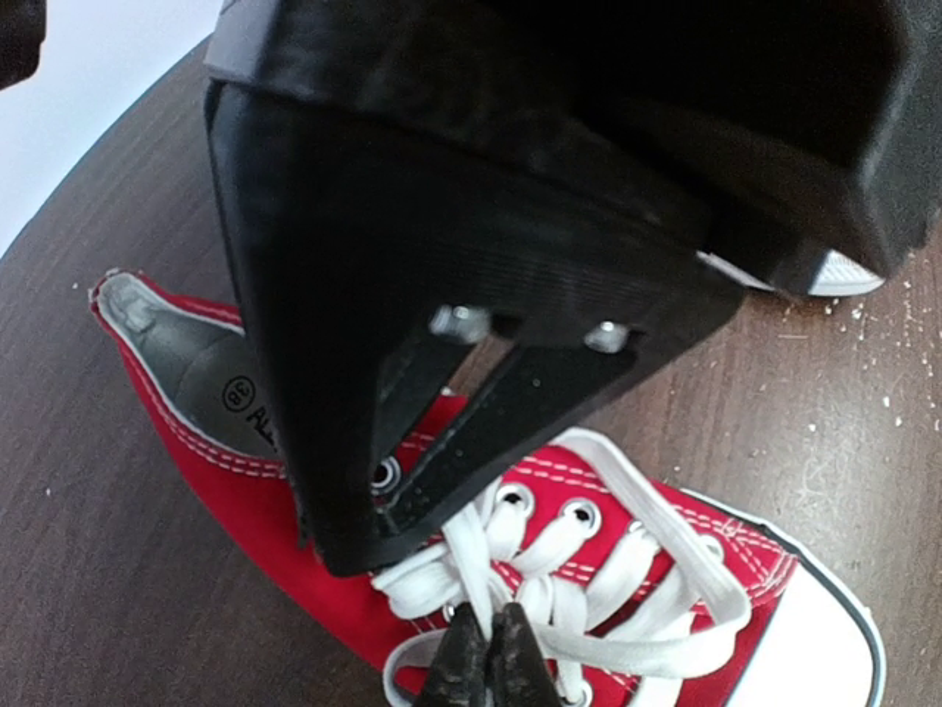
Question: Would the gripper have to move left or right to meet the shoe near x=666, y=597?
Answer: right

Question: i need the depth for the shoe near x=666, y=597
Answer in centimetres. Number only.
Answer: 9.7

